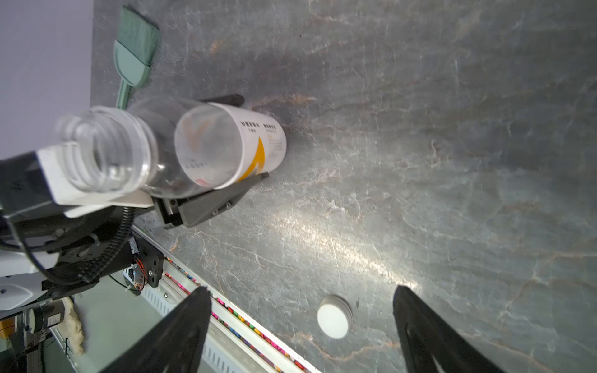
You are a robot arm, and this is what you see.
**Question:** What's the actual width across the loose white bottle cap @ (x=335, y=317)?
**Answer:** Something like 41mm.

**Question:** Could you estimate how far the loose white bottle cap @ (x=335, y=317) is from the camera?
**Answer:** I'd estimate 236mm.

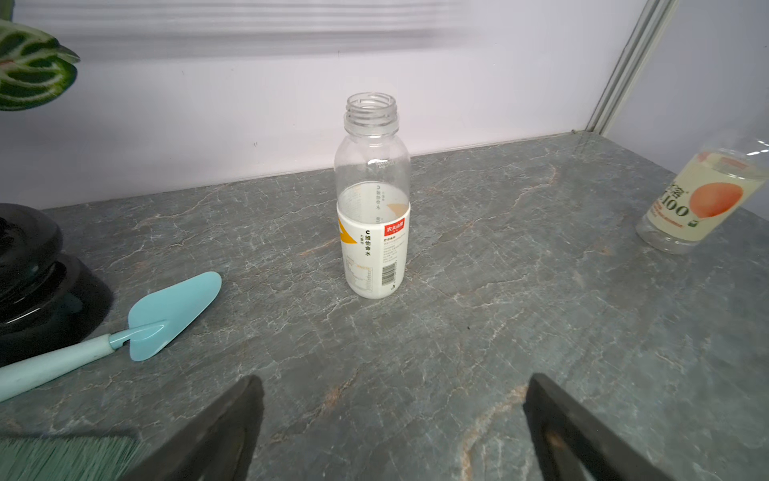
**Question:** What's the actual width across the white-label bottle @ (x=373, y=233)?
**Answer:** Something like 60mm.

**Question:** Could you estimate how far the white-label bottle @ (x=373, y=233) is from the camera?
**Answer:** I'd estimate 227mm.

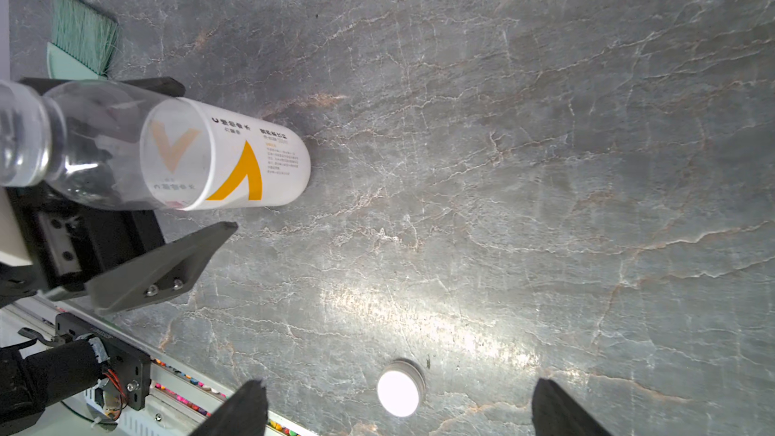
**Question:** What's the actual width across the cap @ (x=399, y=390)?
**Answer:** Something like 40mm.

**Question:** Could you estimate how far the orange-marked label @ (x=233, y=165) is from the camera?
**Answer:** I'd estimate 200mm.

